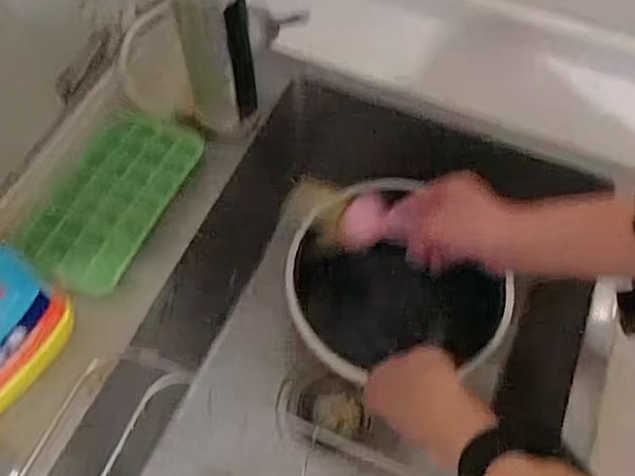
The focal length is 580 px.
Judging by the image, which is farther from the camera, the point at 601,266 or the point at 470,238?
the point at 470,238

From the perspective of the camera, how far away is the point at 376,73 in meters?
0.751

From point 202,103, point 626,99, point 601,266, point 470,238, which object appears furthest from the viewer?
point 626,99

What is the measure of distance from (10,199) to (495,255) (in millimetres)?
417

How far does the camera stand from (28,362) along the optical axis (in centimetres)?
43.0

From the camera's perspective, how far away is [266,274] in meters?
0.683

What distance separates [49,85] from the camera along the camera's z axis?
517mm

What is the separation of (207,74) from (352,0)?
0.893ft

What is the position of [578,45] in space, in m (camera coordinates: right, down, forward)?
(0.277, -0.204, 0.614)

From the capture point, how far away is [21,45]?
0.499 m

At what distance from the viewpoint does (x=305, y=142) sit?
622 millimetres

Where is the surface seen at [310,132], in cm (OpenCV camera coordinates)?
(-0.8, -11.2, 61.2)

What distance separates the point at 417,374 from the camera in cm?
46.9

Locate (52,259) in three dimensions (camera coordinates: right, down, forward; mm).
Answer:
(-231, 19, 502)

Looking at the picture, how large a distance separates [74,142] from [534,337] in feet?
1.516

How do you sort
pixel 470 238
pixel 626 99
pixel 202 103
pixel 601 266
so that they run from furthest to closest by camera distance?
pixel 626 99 > pixel 202 103 > pixel 470 238 > pixel 601 266

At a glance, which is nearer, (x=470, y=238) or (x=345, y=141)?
(x=470, y=238)

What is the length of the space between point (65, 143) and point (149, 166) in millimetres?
76

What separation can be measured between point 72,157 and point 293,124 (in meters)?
0.219

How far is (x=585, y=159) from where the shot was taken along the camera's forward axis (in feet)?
1.926

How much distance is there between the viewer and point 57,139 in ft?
1.725

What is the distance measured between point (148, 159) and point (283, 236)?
7.42 inches

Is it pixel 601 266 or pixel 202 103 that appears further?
pixel 202 103
